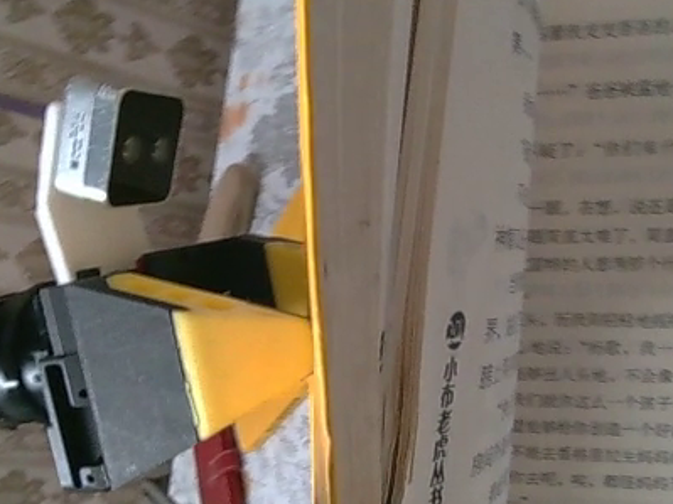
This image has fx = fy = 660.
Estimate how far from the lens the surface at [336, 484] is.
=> 69mm
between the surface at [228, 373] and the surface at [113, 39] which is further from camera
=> The surface at [113, 39]
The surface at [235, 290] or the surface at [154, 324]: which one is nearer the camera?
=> The surface at [154, 324]
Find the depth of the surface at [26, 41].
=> 756mm
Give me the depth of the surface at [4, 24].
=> 744mm
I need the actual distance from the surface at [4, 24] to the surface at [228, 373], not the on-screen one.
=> 725mm
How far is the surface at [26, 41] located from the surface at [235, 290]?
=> 613mm
